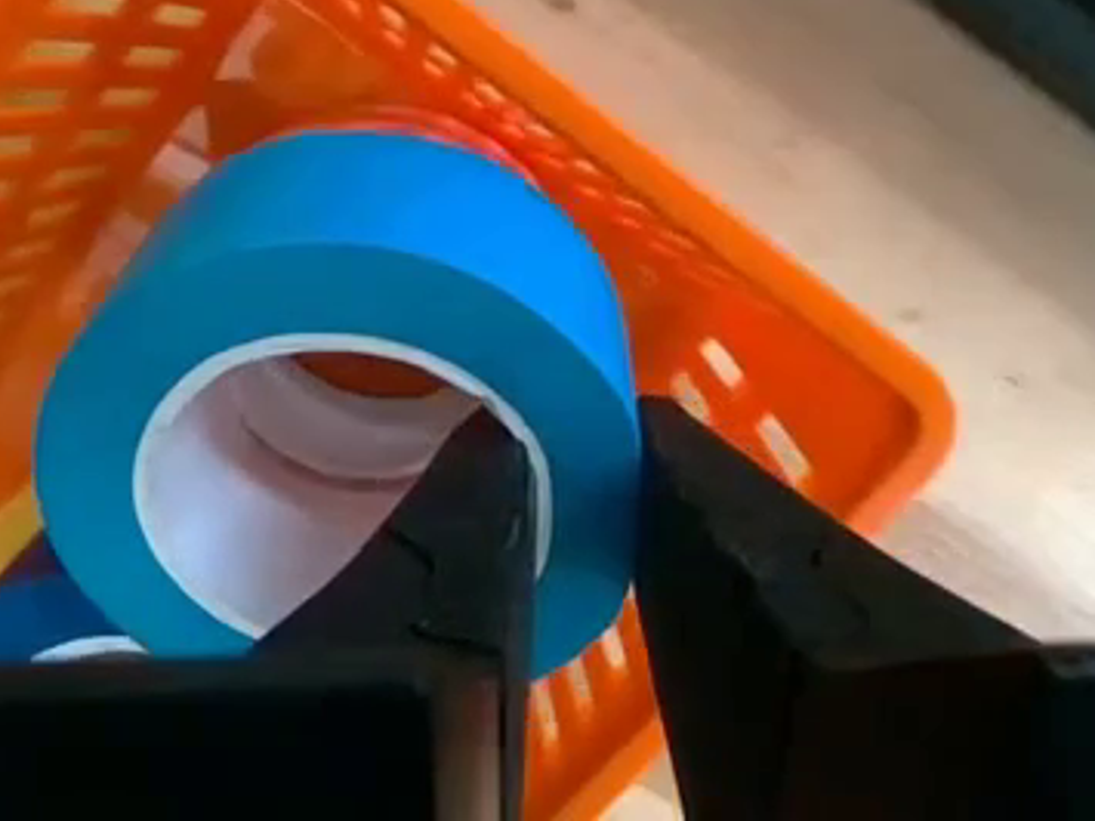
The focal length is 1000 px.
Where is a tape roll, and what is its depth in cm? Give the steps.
Pixel: (362, 245)
Edges: (54, 383), (633, 411)
Size in pixels = √((633 − 54)² + (411 − 383)²) = 580 px
Real size ≈ 5.3 cm
Distance from the camera = focal length × real size ÷ size in pixels = 1000 × 5.3 ÷ 580 = 9.1 cm
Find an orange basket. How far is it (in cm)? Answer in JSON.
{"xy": [177, 13], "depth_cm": 13.3}
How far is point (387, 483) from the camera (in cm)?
12.3
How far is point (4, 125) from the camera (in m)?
0.117
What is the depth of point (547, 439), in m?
0.091
